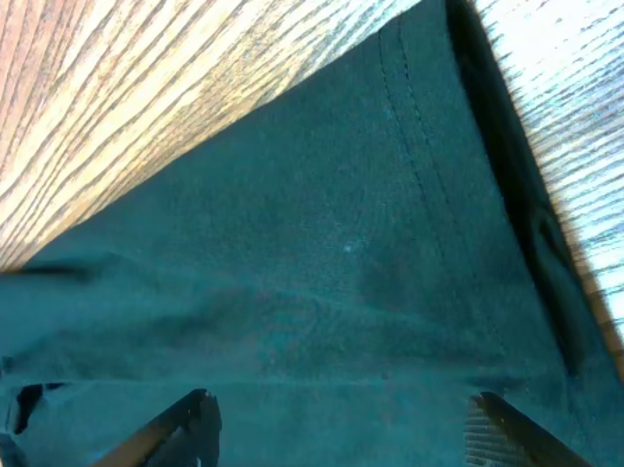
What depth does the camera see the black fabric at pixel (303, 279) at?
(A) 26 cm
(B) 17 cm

B

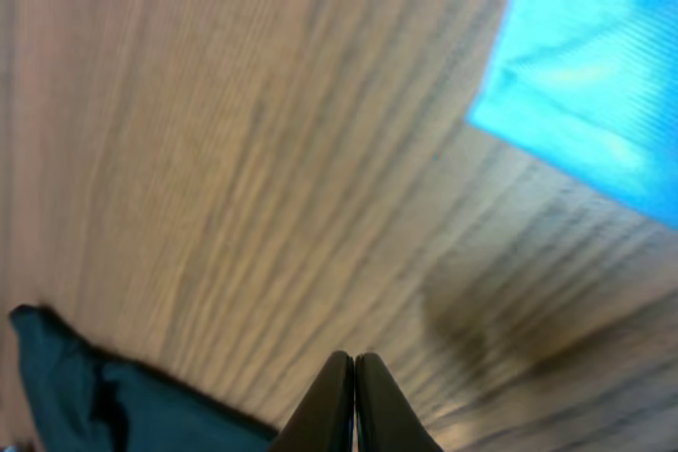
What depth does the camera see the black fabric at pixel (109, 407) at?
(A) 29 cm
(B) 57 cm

A

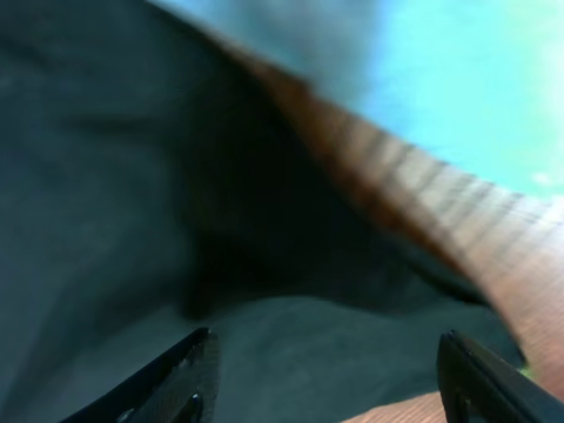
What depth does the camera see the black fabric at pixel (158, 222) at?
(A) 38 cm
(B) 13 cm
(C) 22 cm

B

